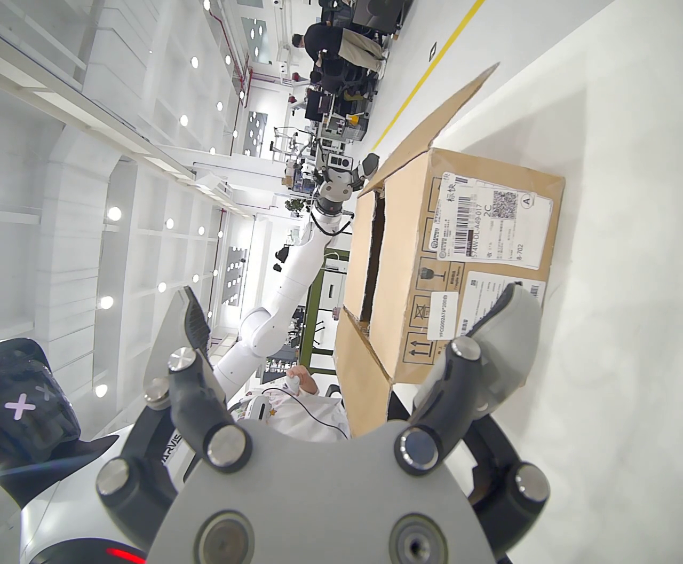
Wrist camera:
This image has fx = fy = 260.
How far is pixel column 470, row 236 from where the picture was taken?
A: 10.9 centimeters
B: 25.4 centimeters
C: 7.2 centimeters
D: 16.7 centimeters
B

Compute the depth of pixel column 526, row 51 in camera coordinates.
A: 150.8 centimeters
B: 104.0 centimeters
B

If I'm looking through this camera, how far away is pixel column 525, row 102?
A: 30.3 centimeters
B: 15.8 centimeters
A

